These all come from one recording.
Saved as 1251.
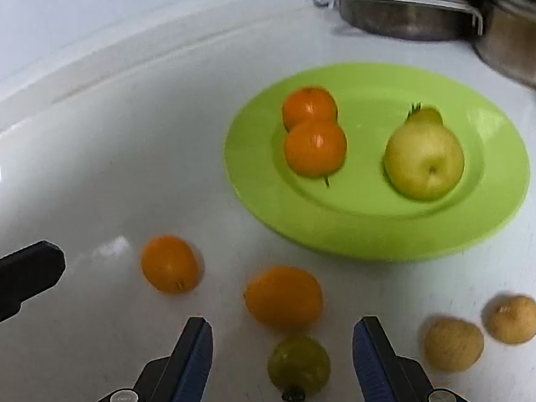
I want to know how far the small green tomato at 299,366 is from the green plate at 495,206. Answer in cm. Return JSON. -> {"answer_cm": 15.1}
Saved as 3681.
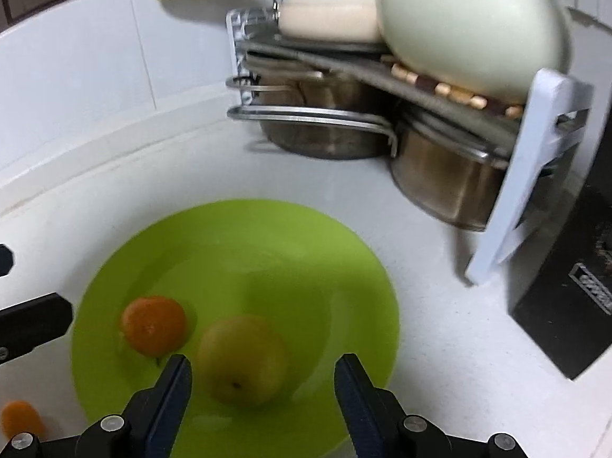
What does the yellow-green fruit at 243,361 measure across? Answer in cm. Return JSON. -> {"answer_cm": 4.8}
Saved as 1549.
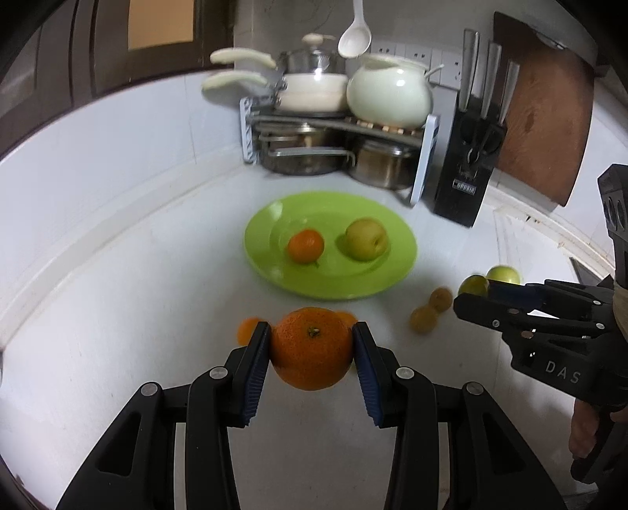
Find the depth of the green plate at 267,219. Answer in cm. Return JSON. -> {"answer_cm": 33.1}
